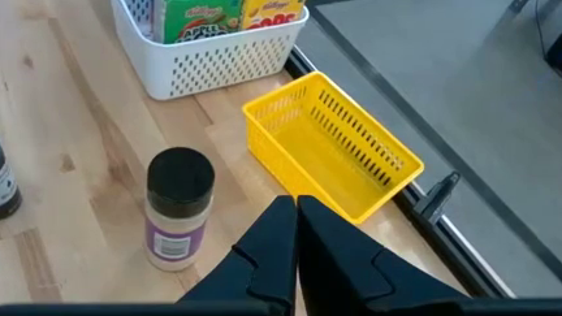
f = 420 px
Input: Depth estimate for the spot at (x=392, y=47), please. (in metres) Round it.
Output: Approximately 2.14m.
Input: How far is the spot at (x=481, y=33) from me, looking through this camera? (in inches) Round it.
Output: Approximately 95in.
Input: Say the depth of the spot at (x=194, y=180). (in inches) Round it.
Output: Approximately 11in.
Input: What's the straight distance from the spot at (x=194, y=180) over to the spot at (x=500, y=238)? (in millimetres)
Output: Approximately 1549mm.
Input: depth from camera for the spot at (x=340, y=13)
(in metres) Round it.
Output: Approximately 2.21m.
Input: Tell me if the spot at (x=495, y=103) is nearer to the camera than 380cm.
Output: Yep.
